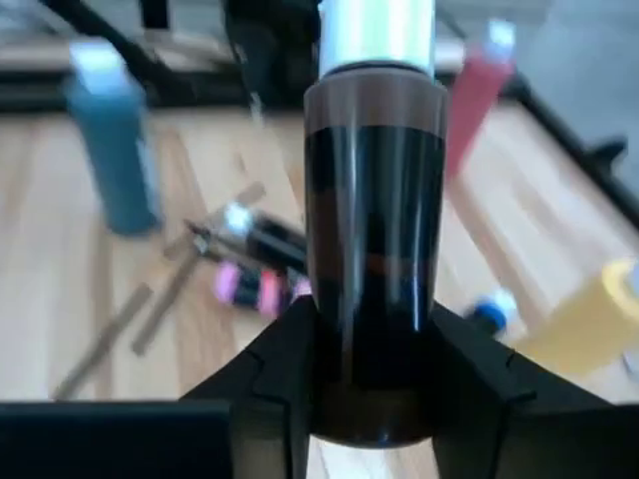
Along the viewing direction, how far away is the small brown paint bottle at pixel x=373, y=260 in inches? About 3.4 inches from the camera.
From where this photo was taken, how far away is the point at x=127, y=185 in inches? Roughly 13.5 inches from the viewpoint.
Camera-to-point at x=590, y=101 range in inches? About 103.7 inches.
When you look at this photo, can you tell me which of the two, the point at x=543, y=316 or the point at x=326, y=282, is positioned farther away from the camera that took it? The point at x=543, y=316 sits farther back.
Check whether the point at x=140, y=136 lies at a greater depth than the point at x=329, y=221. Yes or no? yes
